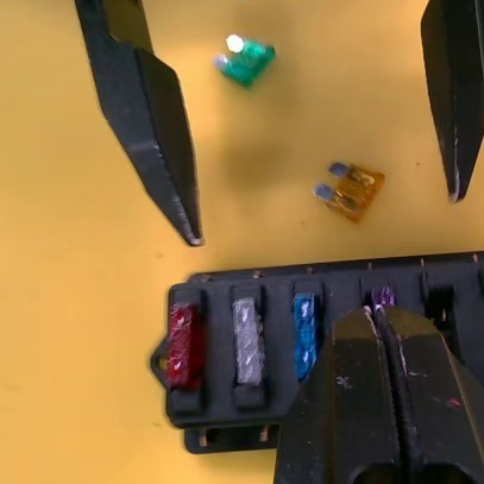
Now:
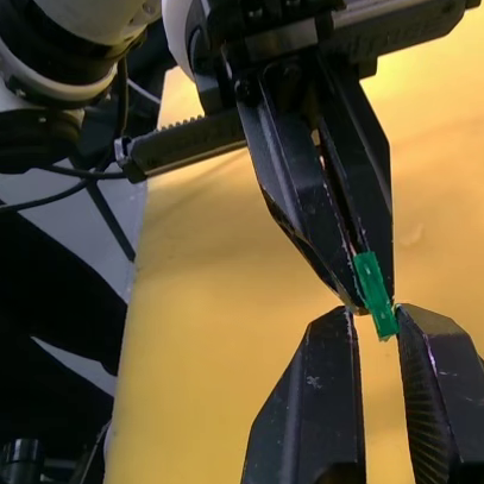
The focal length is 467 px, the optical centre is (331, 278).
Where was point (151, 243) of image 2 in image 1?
out of view
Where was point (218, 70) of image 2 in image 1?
out of view
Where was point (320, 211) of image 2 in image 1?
moved
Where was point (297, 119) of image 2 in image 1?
moved
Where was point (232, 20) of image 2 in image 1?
moved
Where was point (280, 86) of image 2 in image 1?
out of view
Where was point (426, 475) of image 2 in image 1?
on the gripper
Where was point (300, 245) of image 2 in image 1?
on the gripper
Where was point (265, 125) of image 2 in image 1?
moved
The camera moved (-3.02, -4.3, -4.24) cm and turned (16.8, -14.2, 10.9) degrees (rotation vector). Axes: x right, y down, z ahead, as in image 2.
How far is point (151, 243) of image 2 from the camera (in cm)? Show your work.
Same point in image 1: out of view, so can't triangulate
Depth by eye ≈ 32.6 cm
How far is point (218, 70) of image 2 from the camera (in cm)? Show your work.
Same point in image 1: out of view, so can't triangulate
Depth by eye ≈ 13.0 cm
